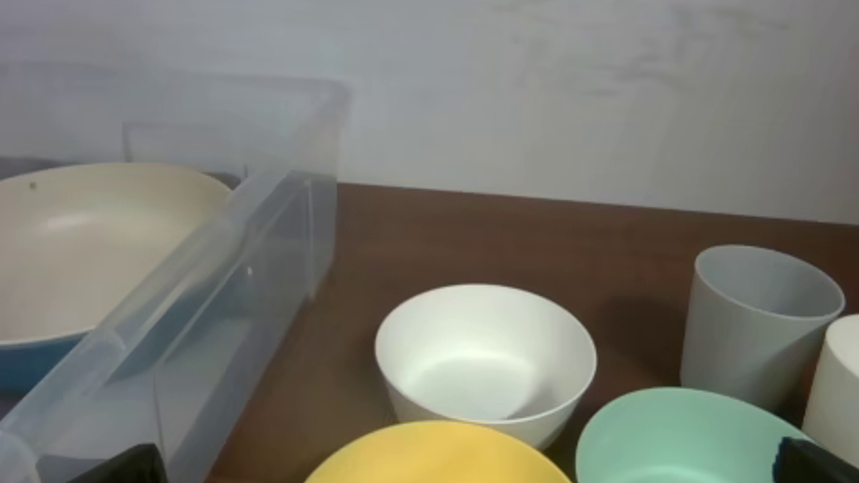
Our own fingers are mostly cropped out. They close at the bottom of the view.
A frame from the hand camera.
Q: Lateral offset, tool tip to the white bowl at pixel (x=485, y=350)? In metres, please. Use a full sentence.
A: Compared with the fingertips, the white bowl at pixel (x=485, y=350) sits off to the side by 0.016 meters to the right.
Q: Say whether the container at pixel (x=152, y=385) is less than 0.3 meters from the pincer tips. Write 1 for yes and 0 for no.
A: 1
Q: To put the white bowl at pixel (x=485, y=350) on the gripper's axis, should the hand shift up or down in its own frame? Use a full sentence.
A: To aim directly at the white bowl at pixel (x=485, y=350), the end effector must shift, in its own frame, down.
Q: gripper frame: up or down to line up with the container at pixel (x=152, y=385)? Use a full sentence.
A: In gripper coordinates, pointing straight at the container at pixel (x=152, y=385) requires the gripper to move down.
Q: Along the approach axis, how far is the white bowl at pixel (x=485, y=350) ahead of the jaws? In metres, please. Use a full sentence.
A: Only counting the approach direction, the white bowl at pixel (x=485, y=350) is forward of the fingertip plane by 0.250 meters.
